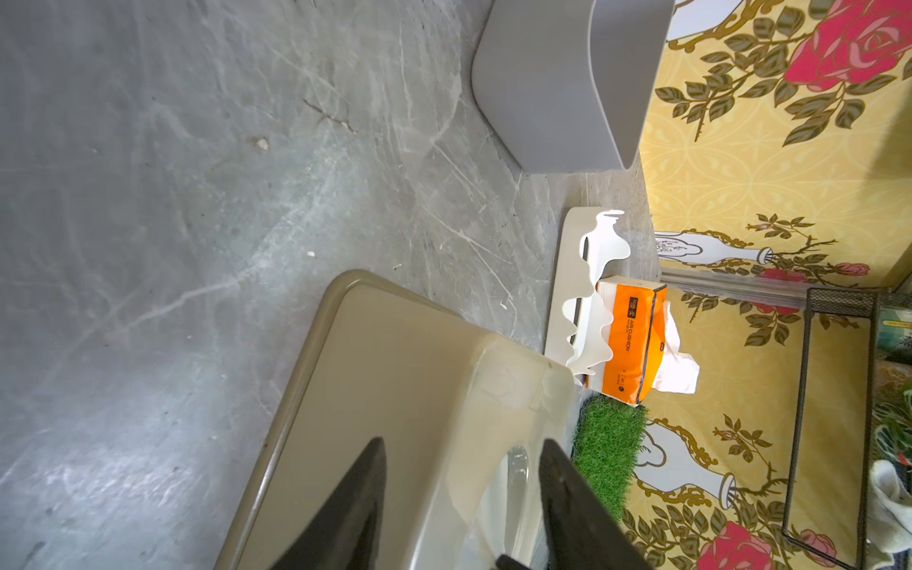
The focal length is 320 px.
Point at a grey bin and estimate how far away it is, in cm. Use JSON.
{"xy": [565, 68], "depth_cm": 17.8}
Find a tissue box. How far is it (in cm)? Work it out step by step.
Position in the image: (634, 335)
Edge pixels: (628, 403), (632, 278)
Apparent size = √((632 − 628)² + (403 − 278)²) = 125 px
Physical size ≈ 16.4 cm
Depth = focal length × physical size / apparent size = 320 × 16.4 / 125 = 42.0 cm
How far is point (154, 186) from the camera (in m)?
0.117
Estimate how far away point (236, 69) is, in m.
0.130
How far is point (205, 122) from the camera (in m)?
0.125
